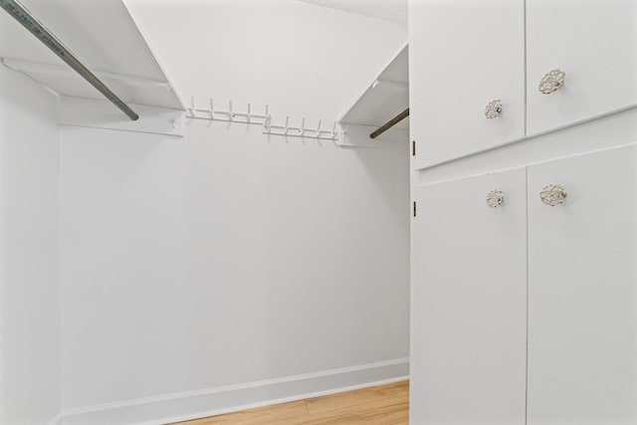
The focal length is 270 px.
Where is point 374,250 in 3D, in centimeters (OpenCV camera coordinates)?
(40, 27, 193)

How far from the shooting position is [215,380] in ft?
5.21

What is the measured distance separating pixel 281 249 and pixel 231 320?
52 cm

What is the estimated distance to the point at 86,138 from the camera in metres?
1.42

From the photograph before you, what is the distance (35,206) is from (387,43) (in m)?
2.34

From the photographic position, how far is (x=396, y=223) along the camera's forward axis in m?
1.99

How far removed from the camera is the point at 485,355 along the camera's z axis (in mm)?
733

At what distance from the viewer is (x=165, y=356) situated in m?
1.52

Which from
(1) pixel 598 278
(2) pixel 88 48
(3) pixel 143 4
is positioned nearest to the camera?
(1) pixel 598 278

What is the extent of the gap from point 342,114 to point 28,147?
5.23ft

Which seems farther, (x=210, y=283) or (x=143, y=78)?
(x=210, y=283)

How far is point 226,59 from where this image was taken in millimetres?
1682

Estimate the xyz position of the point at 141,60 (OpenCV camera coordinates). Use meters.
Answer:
(-0.73, -0.63, 1.12)

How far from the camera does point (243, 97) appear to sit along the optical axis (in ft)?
5.61

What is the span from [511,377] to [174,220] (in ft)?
5.31

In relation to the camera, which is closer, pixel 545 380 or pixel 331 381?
pixel 545 380

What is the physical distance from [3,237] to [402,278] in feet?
6.88

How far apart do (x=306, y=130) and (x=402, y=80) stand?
69cm

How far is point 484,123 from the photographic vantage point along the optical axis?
0.73 meters

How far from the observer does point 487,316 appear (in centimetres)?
73

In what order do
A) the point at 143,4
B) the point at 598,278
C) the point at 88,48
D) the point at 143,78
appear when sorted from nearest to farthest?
the point at 598,278 → the point at 88,48 → the point at 143,78 → the point at 143,4

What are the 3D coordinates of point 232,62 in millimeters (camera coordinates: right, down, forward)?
(-540, -943, 1693)

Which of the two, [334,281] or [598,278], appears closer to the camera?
[598,278]
